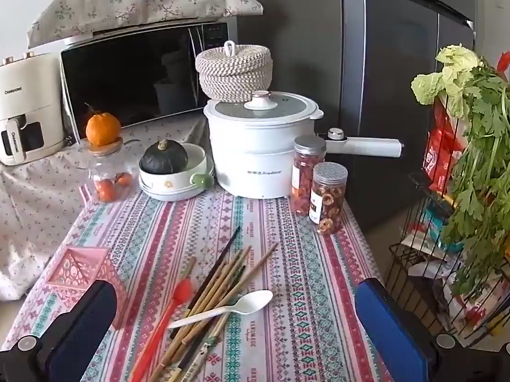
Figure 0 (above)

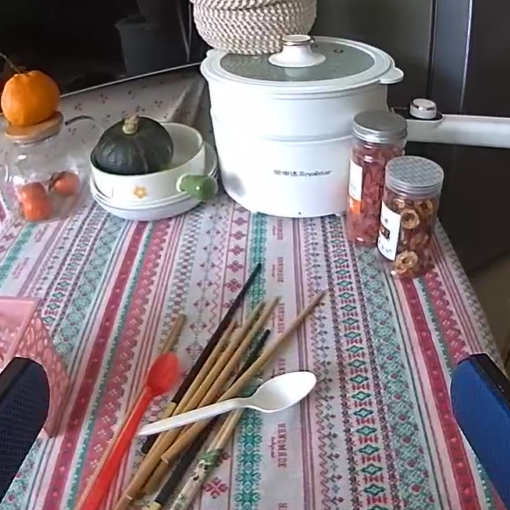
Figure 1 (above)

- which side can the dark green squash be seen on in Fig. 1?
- left
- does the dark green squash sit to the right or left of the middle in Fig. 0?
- left
